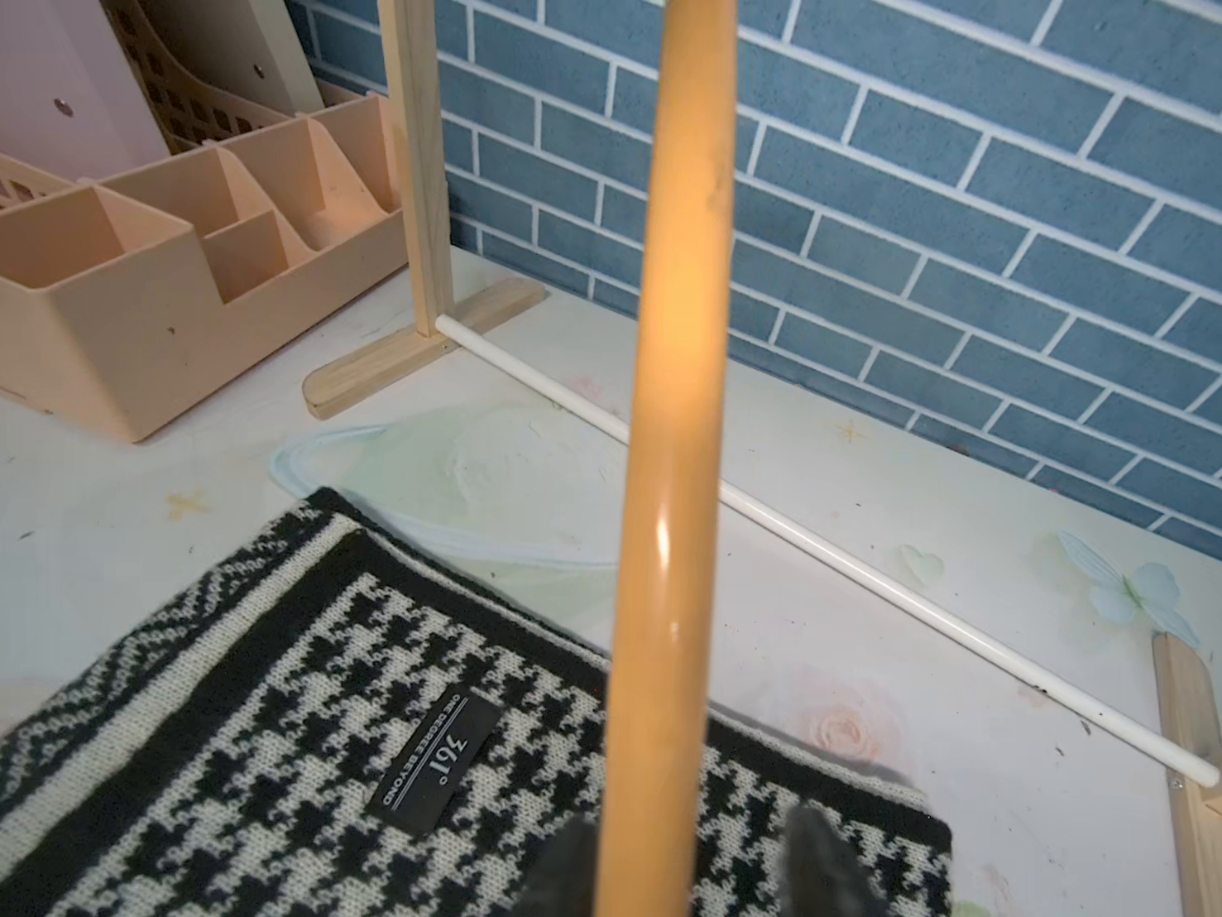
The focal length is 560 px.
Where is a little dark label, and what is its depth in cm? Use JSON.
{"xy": [420, 780], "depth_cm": 23.1}
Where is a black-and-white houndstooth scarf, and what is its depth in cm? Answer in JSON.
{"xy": [155, 842], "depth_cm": 20.2}
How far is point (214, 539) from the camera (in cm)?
30.1
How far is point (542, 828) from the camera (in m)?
0.234
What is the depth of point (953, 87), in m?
0.384
